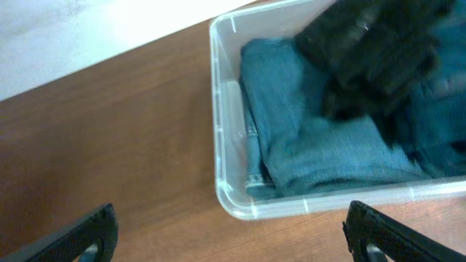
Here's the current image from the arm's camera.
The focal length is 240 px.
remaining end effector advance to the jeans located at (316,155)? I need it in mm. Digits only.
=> 132
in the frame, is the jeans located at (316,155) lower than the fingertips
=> no
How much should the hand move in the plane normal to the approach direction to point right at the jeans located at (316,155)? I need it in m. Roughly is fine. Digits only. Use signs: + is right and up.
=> (0.08, -0.05)
